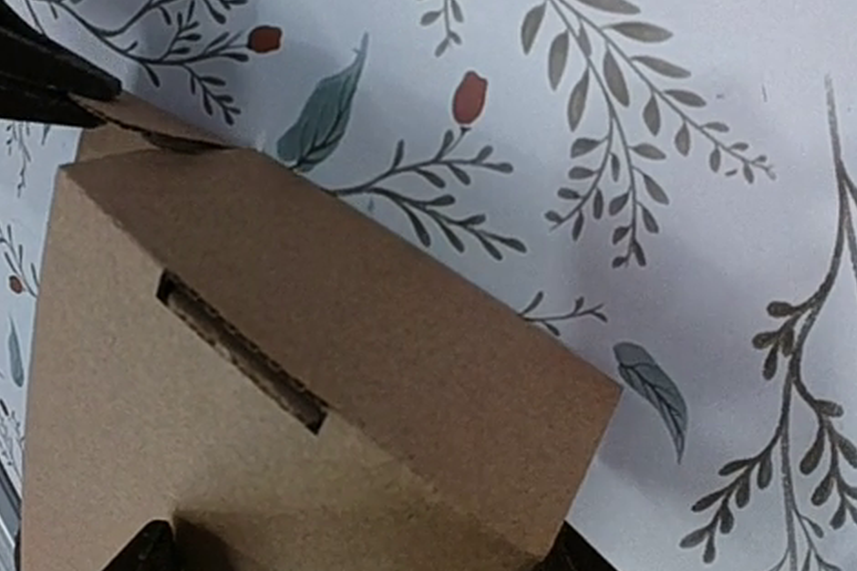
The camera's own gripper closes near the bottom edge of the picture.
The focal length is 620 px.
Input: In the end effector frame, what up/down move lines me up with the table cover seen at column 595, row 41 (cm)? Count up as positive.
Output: 7.6
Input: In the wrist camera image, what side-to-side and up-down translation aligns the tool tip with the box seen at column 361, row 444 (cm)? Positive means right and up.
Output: (0.1, 3.6)
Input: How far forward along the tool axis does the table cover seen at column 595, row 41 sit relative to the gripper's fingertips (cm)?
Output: 3.7
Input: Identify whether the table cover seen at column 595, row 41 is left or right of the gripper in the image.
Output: right
